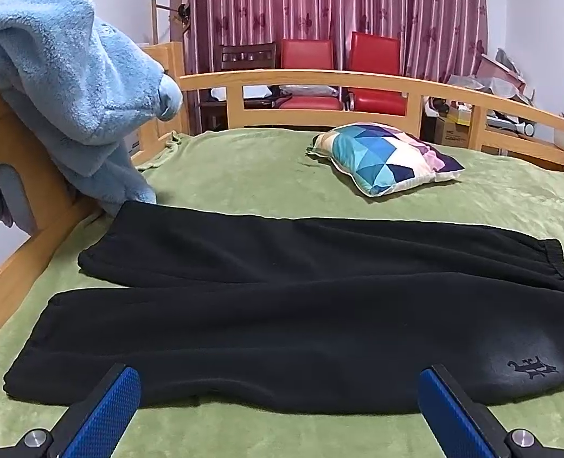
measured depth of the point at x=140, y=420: 28.9 centimeters
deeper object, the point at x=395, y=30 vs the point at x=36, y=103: The point at x=395, y=30
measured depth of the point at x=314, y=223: 62.1 centimeters
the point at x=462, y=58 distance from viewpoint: 211.7 centimeters
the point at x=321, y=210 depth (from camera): 71.4 centimeters
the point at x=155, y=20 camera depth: 179.0 centimeters
